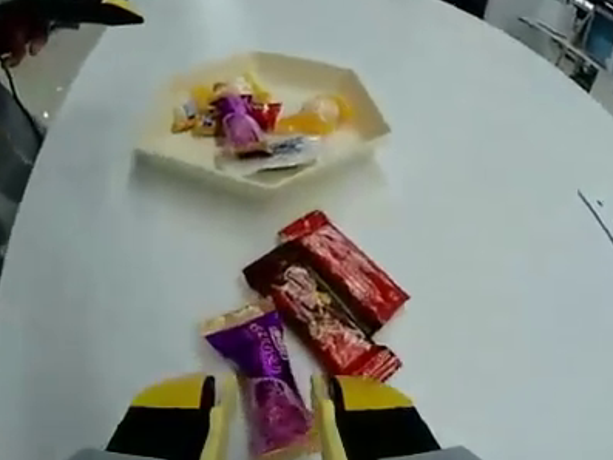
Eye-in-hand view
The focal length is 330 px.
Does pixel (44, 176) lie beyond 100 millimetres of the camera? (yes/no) yes
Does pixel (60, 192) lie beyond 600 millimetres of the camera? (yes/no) no
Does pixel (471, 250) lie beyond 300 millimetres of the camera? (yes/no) no
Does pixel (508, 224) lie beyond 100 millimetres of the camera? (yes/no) yes
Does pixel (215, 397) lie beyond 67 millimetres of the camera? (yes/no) yes
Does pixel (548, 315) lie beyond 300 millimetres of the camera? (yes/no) no
